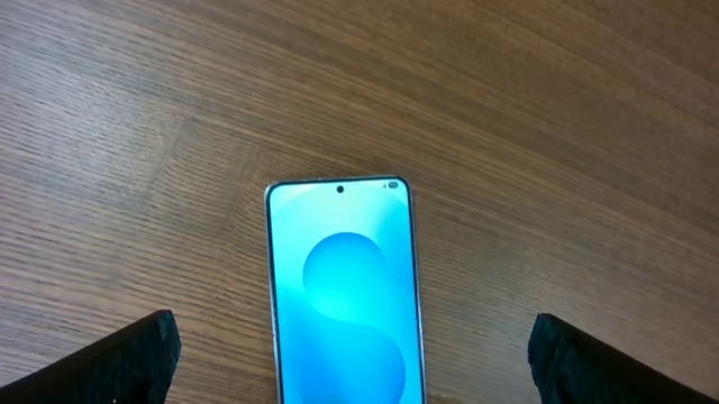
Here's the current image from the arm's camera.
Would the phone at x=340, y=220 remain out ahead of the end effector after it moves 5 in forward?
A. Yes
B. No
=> B
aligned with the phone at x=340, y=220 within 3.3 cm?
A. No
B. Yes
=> B
